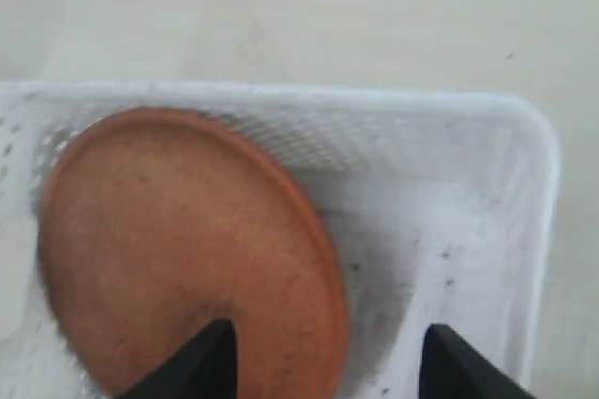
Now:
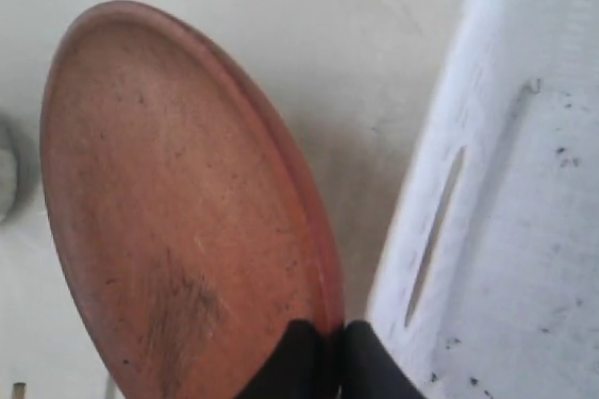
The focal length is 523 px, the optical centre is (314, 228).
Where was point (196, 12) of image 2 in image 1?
[126, 64]
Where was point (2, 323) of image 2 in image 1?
out of view
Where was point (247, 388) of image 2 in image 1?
on the gripper
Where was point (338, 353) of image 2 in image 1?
on the gripper
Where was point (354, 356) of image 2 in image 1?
on the gripper
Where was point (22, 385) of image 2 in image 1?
out of view
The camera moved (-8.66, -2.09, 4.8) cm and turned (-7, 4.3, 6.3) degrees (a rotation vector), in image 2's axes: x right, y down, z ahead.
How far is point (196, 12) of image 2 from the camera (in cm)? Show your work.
Same point in image 1: (126, 64)
Lens distortion: small
Without the rotation = (126, 64) rotated by (7, -4.3, -6.3) degrees = (48, 10)
Disparity in x = 48 − 196 = -148 px
Pixels from centre = 48 − 314 = -266 px
Depth = (focal length × move right − pixels from centre × move ahead) / disparity = (523 × (-8.66) − (-266) × 4.8) / (-148) = (-4529.18 − (-1276.8)) / (-148) = -3252.38 / (-148) = 22.0 cm
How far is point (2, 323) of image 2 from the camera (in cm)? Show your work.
Same point in image 1: out of view, so can't triangulate
Estimated depth ≈ 26.1 cm
